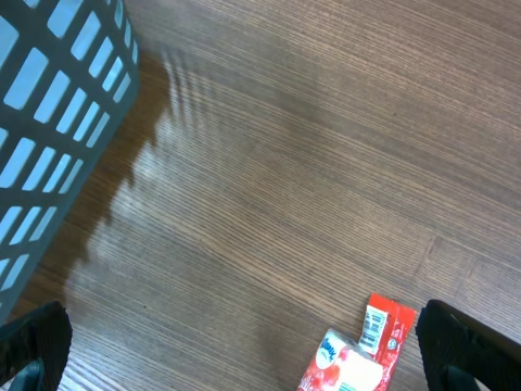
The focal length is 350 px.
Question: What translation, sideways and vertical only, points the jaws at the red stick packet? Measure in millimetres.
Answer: right by 110 mm, down by 133 mm

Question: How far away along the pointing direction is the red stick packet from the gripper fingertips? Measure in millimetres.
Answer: ~129 mm

